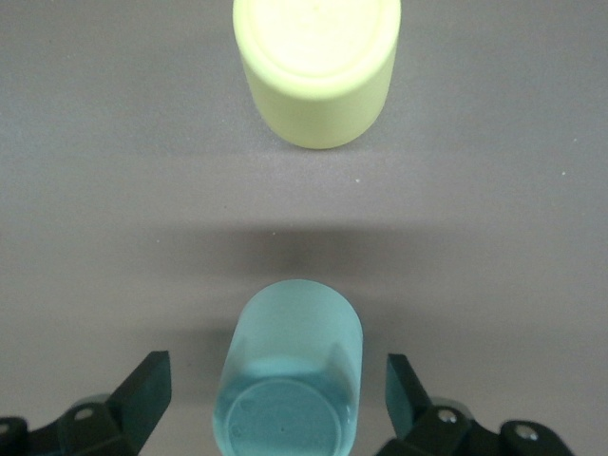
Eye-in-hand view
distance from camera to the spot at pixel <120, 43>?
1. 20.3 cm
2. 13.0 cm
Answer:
1.
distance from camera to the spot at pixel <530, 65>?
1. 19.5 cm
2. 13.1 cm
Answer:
1.
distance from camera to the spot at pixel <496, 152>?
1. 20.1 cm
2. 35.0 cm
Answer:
1.
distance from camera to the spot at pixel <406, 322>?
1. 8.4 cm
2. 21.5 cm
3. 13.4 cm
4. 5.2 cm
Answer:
2.
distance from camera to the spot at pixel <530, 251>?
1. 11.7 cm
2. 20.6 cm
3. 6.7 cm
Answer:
2.
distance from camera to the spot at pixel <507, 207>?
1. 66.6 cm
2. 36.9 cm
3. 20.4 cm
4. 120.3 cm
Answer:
3.
